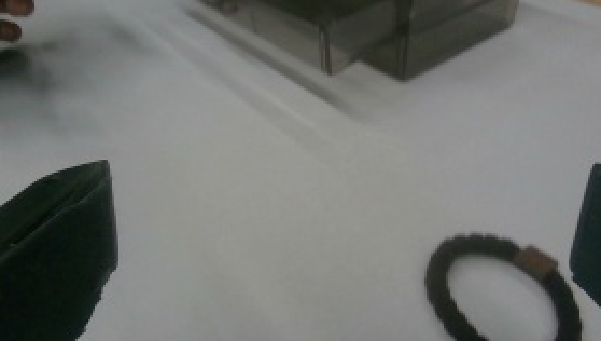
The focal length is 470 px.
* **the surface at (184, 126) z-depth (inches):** 12.0
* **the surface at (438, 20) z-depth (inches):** 12.4
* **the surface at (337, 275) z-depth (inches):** 8.4
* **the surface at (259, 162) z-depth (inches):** 10.7
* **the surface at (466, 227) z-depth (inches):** 9.1
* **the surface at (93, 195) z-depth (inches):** 3.1
